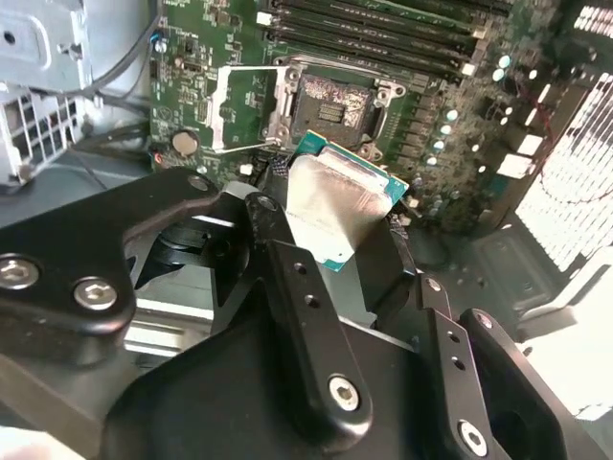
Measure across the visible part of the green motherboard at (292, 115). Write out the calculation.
Physical size ≈ 29.1 cm
Edges: (151, 115), (514, 115)
Size in pixels = 514 - 151 = 363 px
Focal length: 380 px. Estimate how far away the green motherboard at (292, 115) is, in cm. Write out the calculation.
Depth = focal length × physical size / size in pixels = 380 × 29.1 / 363 = 30.5 cm
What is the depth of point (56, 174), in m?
0.317
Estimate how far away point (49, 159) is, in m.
0.288
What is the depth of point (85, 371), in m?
0.058
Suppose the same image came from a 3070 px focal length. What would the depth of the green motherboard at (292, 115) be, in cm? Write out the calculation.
Depth = focal length × physical size / size in pixels = 3070 × 29.1 / 363 = 246.1 cm
